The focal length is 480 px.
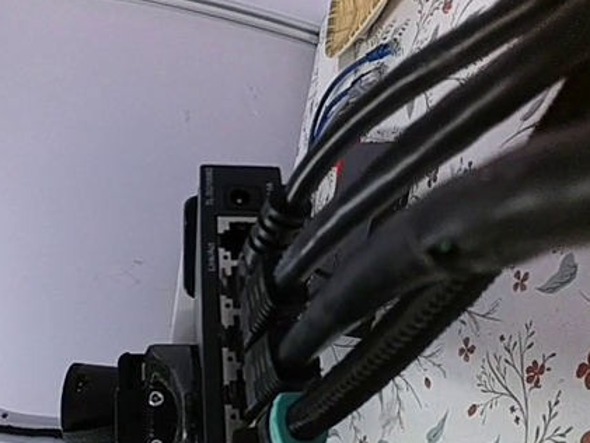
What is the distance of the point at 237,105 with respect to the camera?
770 mm

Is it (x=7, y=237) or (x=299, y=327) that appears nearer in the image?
(x=299, y=327)

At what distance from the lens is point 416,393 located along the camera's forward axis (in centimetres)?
29.7

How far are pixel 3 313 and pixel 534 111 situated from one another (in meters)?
0.748

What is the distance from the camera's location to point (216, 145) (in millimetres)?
759

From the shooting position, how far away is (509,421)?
0.211m

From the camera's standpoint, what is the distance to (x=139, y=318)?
0.716m

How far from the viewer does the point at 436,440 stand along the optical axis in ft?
0.859

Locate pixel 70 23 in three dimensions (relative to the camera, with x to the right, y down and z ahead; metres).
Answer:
(-0.363, -0.339, 0.689)

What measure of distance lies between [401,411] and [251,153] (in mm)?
546

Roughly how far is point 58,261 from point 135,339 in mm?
176

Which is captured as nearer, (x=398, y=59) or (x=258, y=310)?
(x=258, y=310)

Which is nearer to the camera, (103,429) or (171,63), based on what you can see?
(103,429)

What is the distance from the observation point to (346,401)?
0.062 meters

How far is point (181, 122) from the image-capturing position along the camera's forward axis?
0.742 meters

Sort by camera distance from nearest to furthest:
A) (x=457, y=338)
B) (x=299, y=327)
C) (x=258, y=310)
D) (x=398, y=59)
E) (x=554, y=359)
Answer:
(x=299, y=327) → (x=258, y=310) → (x=554, y=359) → (x=457, y=338) → (x=398, y=59)

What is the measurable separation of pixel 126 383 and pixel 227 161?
22.89 inches

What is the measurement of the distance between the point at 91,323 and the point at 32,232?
0.568 feet

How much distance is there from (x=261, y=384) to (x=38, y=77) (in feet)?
2.500

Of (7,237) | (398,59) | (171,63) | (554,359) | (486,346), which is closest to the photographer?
(554,359)

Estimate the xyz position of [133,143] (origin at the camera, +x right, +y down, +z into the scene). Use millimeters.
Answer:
(-252, -126, 719)

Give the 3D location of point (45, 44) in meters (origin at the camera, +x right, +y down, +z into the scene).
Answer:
(-0.401, -0.302, 0.677)

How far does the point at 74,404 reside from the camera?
0.834 feet
